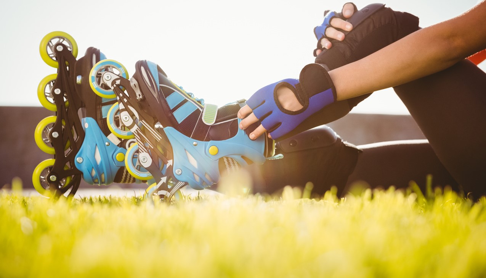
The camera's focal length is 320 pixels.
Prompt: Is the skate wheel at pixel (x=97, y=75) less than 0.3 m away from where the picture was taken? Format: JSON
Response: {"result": false}

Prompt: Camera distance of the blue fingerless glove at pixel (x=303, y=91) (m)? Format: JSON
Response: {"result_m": 0.517}

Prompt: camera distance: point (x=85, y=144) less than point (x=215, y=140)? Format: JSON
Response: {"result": false}

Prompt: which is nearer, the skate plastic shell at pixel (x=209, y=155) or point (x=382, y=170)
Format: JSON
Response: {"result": "skate plastic shell at pixel (x=209, y=155)"}

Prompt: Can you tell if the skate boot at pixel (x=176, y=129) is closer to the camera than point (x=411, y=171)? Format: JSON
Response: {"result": true}

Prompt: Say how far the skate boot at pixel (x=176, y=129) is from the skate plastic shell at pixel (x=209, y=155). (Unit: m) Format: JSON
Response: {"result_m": 0.077}

